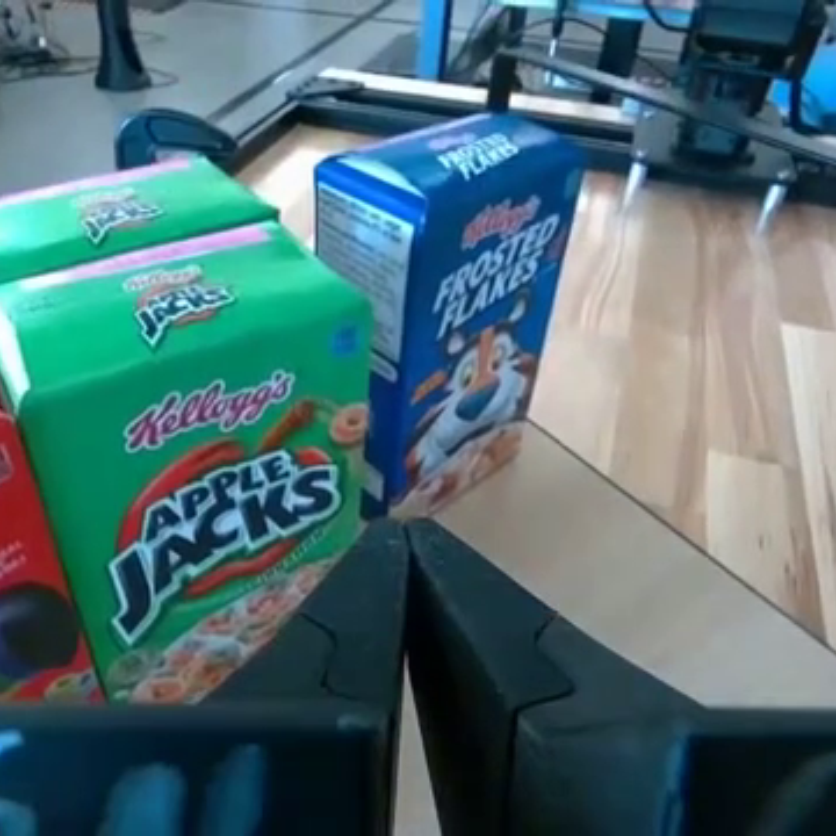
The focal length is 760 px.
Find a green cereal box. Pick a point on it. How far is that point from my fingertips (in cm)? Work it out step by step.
Where the fingertips would meet: pixel (412, 557), depth: about 11.0 cm
Green cereal box: pixel (179, 351), depth: about 13.8 cm
Forward = object depth - fingertip depth = 13.8 - 11.0 = 2.8 cm
Right of the fingertips: about -4.0 cm
Down from the fingertips: about -3.3 cm
Straight-line distance = sqrt(forward^2 + right^2 + down^2) = sqrt(2.8^2 + (-4.0)^2 + (-3.3)^2) = 5.9 cm
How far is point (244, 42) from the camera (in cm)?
405.7
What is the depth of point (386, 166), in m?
0.20
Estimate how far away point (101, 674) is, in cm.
17.5
